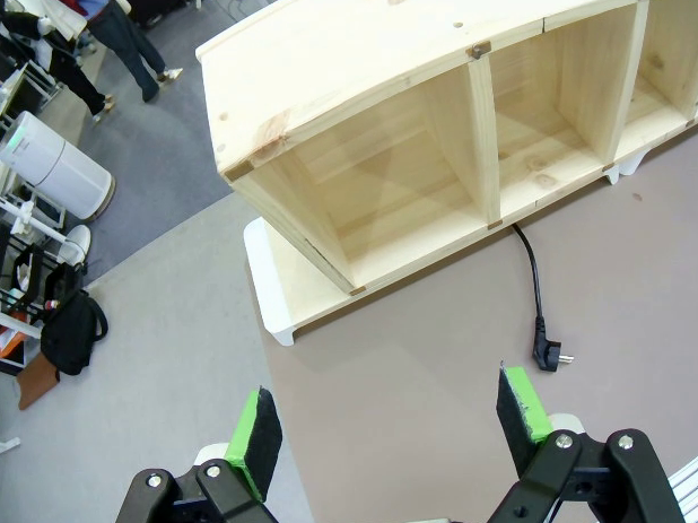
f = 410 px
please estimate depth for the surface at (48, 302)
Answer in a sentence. From the lens, the surface at (48, 302) is about 193.1 cm away.
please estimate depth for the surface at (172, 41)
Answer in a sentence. From the lens, the surface at (172, 41) is about 302.4 cm away.
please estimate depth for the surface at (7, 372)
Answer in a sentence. From the lens, the surface at (7, 372) is about 195.0 cm away.
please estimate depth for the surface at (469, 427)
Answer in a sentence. From the lens, the surface at (469, 427) is about 45.9 cm away.
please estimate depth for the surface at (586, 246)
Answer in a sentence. From the lens, the surface at (586, 246) is about 49.2 cm away.
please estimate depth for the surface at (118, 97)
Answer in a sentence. From the lens, the surface at (118, 97) is about 296.4 cm away.
